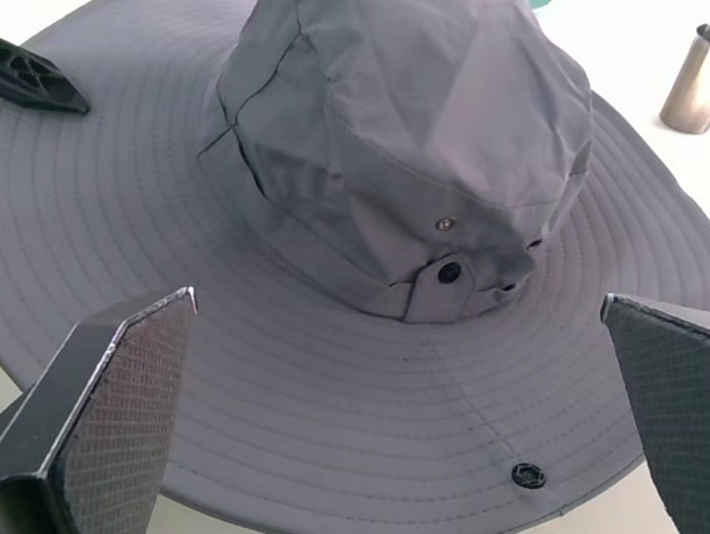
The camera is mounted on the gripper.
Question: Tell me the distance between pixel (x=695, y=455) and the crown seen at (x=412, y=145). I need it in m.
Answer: ~0.096 metres

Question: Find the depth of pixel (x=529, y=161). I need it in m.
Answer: Around 0.169 metres.

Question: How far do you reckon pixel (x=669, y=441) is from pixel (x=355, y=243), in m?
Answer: Estimated: 0.097 metres.

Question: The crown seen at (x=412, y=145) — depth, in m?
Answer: Somewhere near 0.151 metres.

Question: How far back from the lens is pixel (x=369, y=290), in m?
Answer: That's 0.174 metres.

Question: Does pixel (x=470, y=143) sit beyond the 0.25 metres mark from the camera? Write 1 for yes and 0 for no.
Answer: 0

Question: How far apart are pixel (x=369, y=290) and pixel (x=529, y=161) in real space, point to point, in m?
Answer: ~0.058 metres

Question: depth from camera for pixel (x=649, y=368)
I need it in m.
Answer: Pixel (x=649, y=368) sits about 0.093 metres away.

